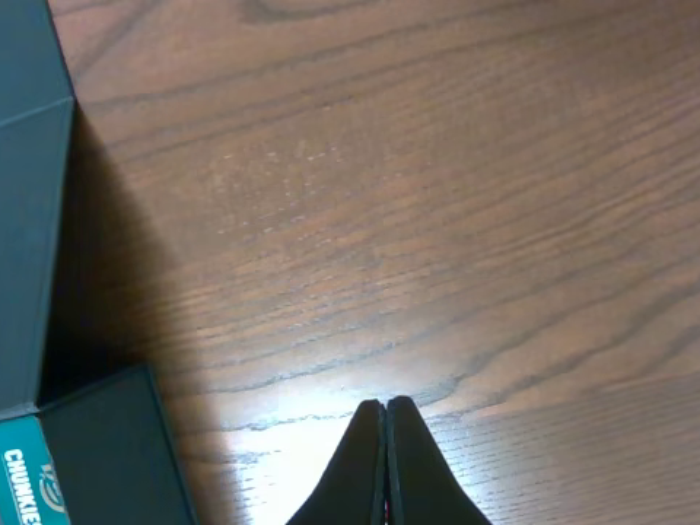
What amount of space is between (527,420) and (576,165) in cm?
14.1

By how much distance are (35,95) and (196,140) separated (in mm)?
110

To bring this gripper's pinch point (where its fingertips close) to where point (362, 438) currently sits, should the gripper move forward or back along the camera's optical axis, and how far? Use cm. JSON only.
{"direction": "back", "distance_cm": 2.0}

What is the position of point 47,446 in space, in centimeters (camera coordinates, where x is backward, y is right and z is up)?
(-22.7, -14.0, -8.5)

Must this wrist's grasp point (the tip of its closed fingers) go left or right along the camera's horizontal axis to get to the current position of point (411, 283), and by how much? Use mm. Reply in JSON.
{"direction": "right", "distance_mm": 29}

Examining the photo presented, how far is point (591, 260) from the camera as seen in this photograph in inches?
9.55

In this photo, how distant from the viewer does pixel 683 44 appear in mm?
224

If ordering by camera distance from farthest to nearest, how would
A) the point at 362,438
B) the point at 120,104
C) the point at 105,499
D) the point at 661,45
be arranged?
the point at 120,104 > the point at 105,499 > the point at 661,45 > the point at 362,438

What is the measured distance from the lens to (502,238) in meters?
0.251

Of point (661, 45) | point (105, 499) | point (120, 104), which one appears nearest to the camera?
point (661, 45)

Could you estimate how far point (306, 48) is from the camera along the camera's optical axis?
26.5cm

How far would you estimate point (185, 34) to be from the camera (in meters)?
0.279

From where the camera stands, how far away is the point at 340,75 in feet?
0.860

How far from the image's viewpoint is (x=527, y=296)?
25.1 centimetres

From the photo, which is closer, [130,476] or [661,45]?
[661,45]

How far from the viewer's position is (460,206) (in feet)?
0.836

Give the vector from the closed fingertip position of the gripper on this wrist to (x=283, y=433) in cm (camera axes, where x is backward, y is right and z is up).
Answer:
(-19.5, -4.5, -6.9)

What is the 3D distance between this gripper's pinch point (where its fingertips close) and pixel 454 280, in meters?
0.174

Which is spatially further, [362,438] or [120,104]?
[120,104]

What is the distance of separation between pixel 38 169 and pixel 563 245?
30.0 centimetres

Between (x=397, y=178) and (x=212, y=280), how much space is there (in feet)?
0.415

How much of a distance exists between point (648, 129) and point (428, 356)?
0.546 ft

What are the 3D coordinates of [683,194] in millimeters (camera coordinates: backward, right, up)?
(-230, 170, 35)

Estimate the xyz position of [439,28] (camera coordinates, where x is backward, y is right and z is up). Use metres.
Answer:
(-0.249, 0.048, 0.125)

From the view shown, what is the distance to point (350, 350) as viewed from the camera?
0.904 ft

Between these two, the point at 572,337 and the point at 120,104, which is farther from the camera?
the point at 120,104

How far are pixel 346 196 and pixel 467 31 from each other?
10.9 cm
